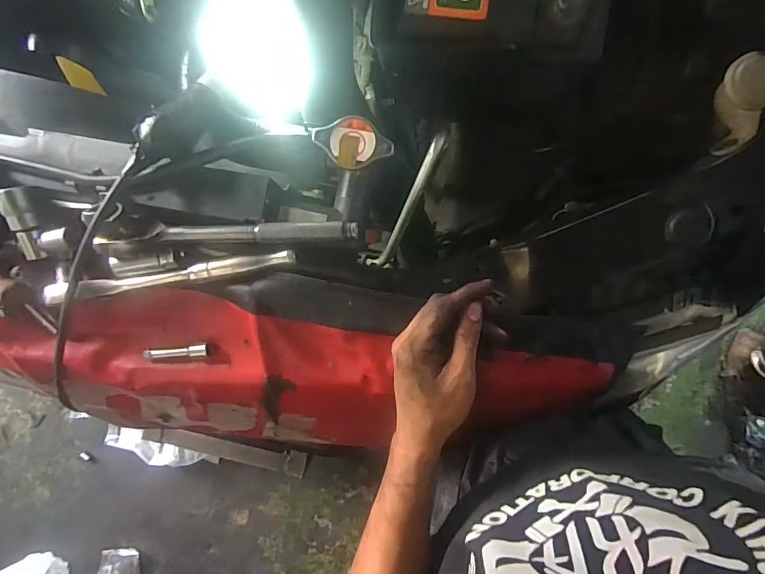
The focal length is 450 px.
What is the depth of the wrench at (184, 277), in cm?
41.8
